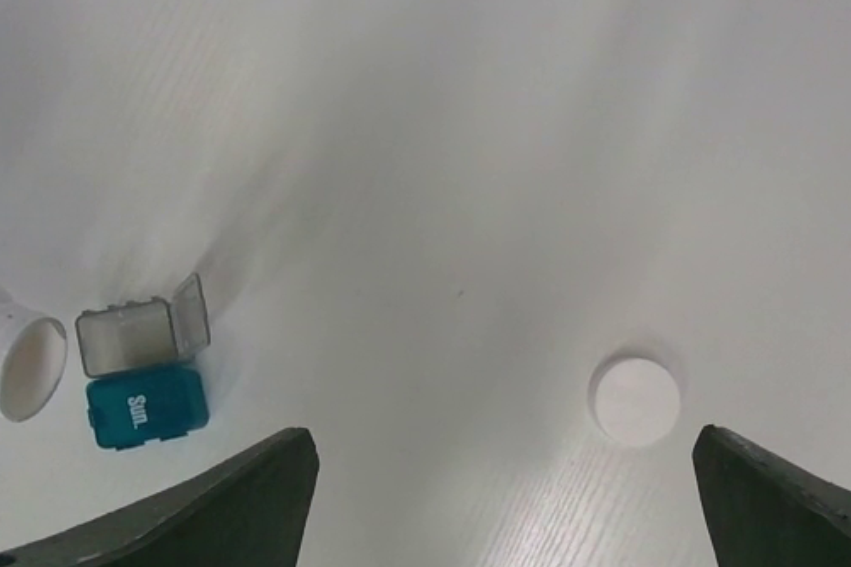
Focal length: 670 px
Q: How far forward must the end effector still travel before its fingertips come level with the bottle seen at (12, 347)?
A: About 53 millimeters, forward only.
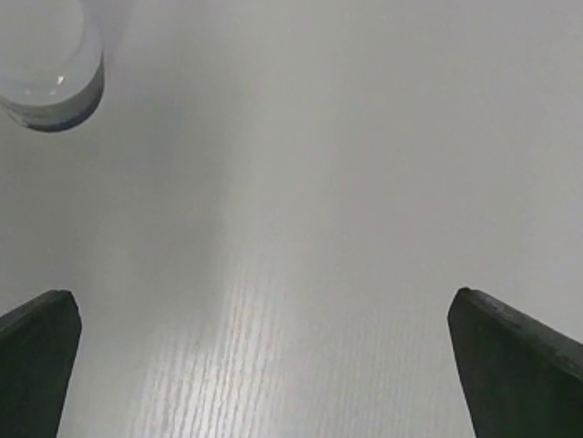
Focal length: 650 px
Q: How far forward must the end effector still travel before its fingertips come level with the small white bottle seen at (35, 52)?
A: About 110 millimeters, forward only.
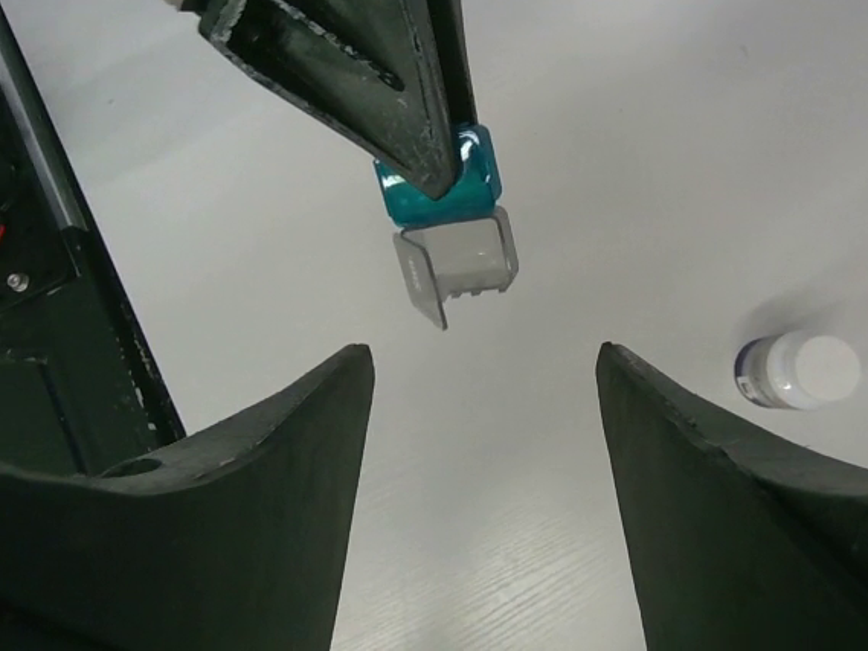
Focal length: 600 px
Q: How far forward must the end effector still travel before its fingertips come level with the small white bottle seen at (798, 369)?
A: About 102 millimeters, forward only.
